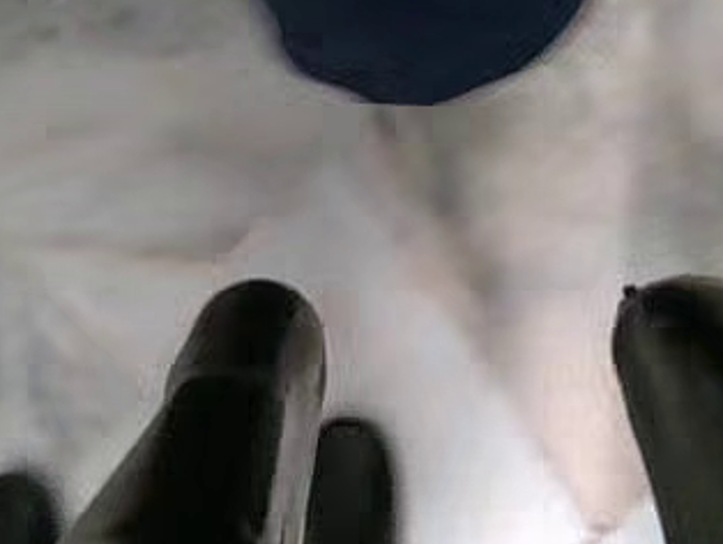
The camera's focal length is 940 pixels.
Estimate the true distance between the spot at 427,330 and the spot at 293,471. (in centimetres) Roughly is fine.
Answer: 55 cm
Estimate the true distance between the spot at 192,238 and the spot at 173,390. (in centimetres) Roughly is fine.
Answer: 58 cm
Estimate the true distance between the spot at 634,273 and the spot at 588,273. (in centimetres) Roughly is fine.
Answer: 3 cm
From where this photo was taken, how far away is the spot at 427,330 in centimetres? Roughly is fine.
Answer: 63 cm
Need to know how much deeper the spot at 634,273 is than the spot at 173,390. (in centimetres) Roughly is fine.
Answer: 53 cm
